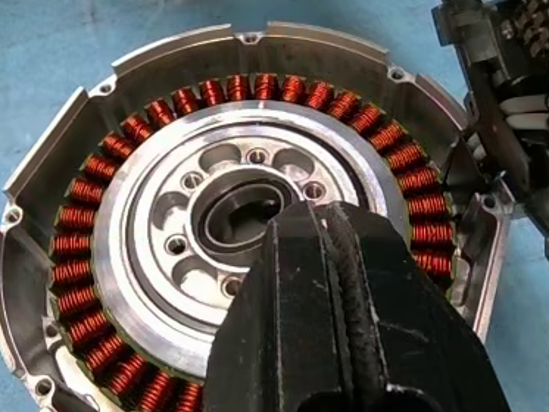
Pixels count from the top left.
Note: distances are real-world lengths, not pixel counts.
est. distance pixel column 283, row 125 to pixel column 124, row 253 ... 4.4 centimetres
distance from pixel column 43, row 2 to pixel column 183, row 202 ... 12.2 centimetres
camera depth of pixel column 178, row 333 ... 10.5 centimetres
